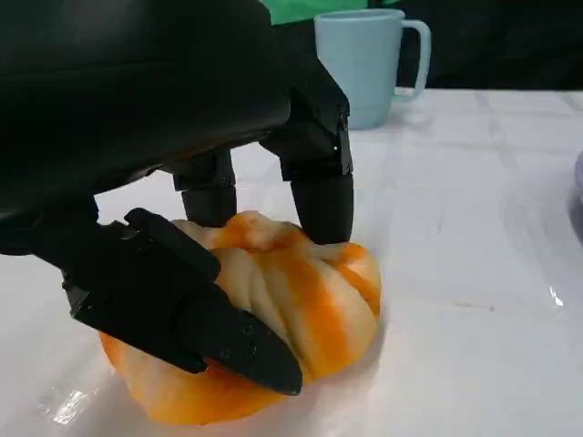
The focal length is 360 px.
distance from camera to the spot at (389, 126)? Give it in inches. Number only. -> 13.9
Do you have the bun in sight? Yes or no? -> Yes.
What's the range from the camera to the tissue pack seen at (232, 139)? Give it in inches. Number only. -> Not visible.
